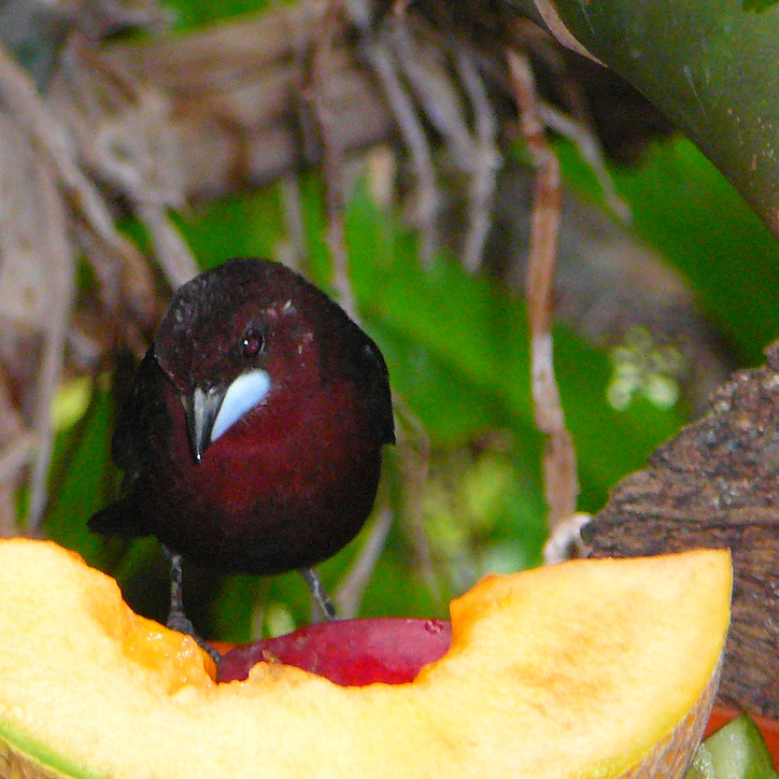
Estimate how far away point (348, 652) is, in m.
2.73
